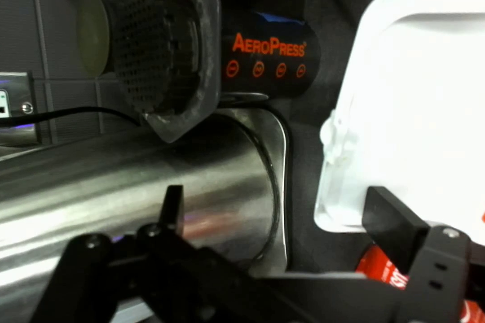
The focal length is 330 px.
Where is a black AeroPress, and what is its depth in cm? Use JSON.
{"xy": [270, 53], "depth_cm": 21.4}
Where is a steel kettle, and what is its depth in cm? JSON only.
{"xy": [118, 193], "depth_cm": 22.2}
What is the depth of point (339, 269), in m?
0.268
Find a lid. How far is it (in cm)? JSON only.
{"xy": [428, 111], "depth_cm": 14.5}
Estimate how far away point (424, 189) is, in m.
0.157
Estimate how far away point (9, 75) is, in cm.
30.0
